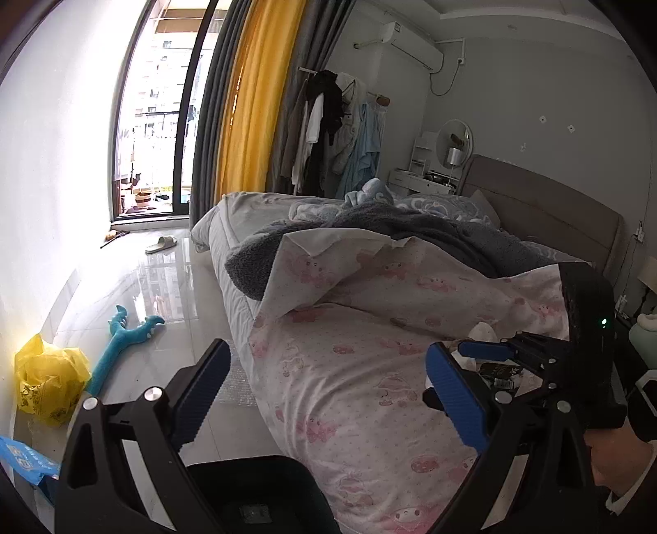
Input: From this vantage point, how far off is the point at x=459, y=163? (in metres)
Output: 1.98
Input: I want to know how far the point at x=474, y=140 is from the camera. (in metres)
Output: 1.92
Input: For this image, is the point at x=534, y=239 less than 2.4 m away from the camera?
Output: yes
